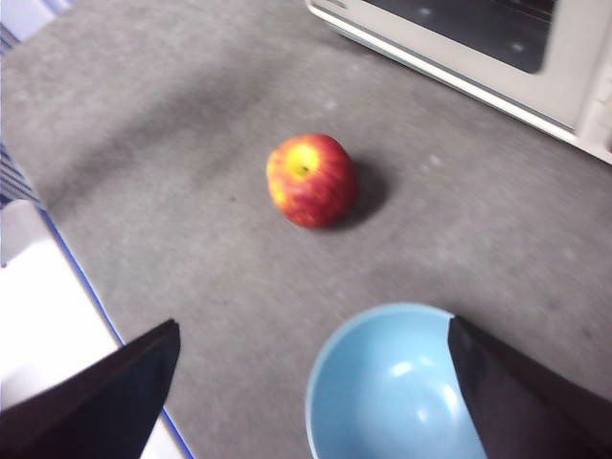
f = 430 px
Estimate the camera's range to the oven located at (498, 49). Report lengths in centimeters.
30.8 centimeters
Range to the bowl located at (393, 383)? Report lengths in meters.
0.292 meters
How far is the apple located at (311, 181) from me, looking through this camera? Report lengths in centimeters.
32.5 centimeters
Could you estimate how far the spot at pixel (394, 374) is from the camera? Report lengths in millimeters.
292 millimeters
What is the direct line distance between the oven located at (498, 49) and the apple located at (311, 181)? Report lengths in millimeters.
164 millimeters
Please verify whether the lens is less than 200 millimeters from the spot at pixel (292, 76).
No
